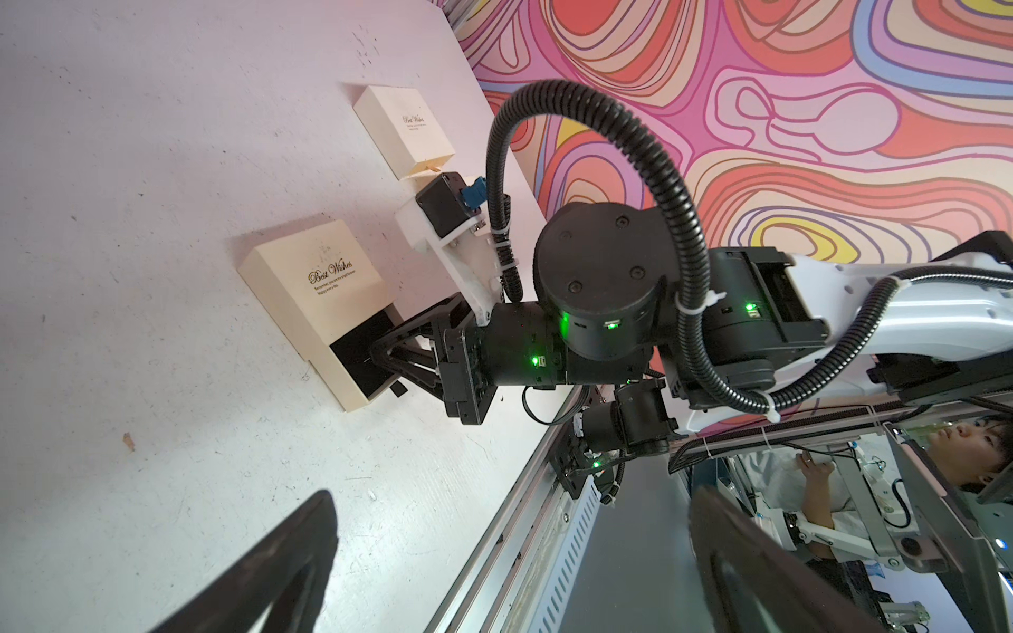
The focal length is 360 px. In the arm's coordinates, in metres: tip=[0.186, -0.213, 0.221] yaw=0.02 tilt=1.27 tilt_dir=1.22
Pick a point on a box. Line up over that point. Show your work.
Box: pixel (395, 115)
Going straight down, the gripper lands at: (236, 551)
Offset right in the image: about -0.009 m (measured parallel to the ground, though from here the point appears right of the landing spot)
Offset up in the image: about 0.396 m
Image right, in the arm's axes = (cos(yaw), sin(yaw)) = (cos(0.02), sin(0.02)) = (1.000, 0.020)
Image up, in the arm's axes = (-sin(yaw), cos(yaw)) = (-0.020, 1.000)
Move = offset right * image right + offset up * image up = -0.009 * (1.000, 0.020) + 0.396 * (-0.020, 1.000) = (-0.017, 0.396) m
Goal = tip + move = (0.186, -0.213) + (-0.017, 0.396) = (0.169, 0.183) m
Length of the move = sqrt((-0.017)^2 + 0.396^2) = 0.396 m
Lined up before moving (within 0.02 m)? 0.396 >= 0.02, so no
